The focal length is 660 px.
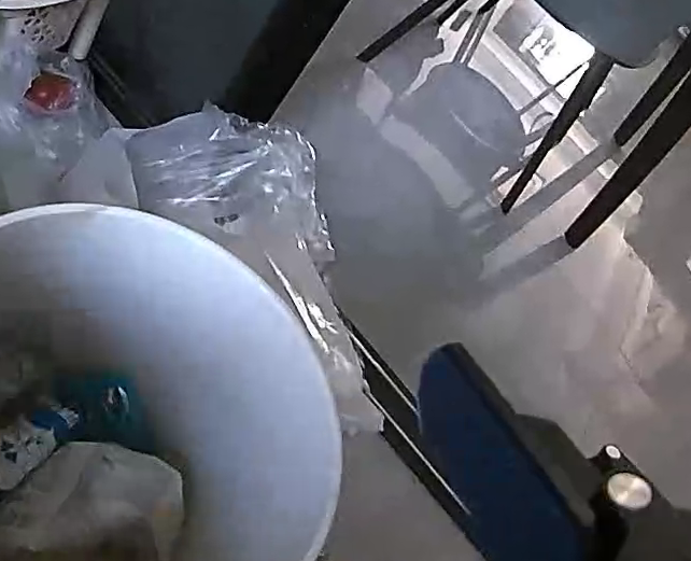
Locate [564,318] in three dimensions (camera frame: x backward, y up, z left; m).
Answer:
(-1.401, -0.095, -0.485)

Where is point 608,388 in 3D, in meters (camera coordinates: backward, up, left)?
(-1.376, -0.250, -0.591)

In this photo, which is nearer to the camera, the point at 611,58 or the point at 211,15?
the point at 211,15

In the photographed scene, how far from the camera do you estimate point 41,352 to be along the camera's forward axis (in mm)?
332

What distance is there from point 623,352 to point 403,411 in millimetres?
777

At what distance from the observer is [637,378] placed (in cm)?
146.0

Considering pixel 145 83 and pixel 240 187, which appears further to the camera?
pixel 145 83

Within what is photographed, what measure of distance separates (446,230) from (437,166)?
17.9cm

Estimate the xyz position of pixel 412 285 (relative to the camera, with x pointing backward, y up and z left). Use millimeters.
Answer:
(-1164, -11, -119)

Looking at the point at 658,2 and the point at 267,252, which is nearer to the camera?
the point at 267,252

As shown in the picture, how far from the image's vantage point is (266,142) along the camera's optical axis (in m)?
0.776

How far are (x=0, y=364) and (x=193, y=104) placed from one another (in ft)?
1.948

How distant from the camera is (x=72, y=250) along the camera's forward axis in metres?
0.283

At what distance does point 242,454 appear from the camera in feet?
1.091

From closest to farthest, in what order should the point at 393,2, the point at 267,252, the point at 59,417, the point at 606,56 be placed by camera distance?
the point at 59,417 < the point at 267,252 < the point at 606,56 < the point at 393,2

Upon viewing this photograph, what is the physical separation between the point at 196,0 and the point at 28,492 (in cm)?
63.9

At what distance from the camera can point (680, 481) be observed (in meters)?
1.381

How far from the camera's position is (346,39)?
1.472 metres

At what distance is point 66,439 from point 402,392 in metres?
0.687

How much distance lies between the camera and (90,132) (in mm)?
832

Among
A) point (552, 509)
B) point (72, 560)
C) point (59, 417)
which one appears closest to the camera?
point (552, 509)

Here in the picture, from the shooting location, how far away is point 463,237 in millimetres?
1328

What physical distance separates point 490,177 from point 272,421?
4.241 feet
